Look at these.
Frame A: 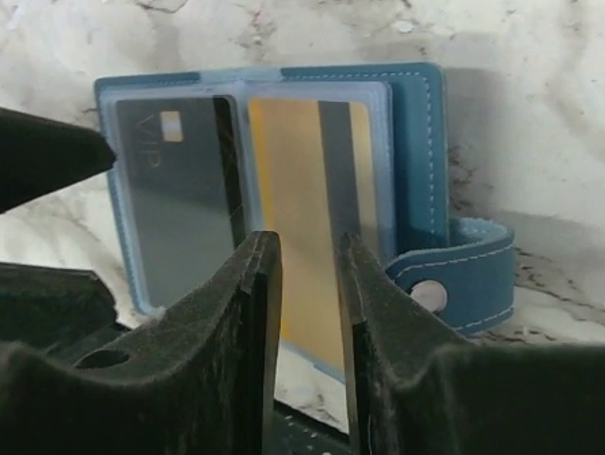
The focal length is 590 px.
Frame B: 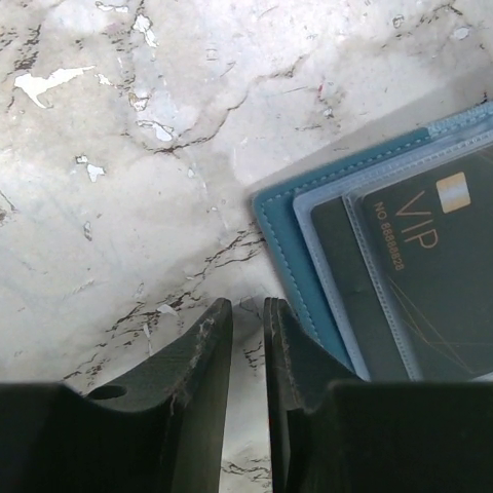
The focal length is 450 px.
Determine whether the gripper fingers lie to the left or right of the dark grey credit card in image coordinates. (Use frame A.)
right
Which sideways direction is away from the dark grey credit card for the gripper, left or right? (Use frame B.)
left
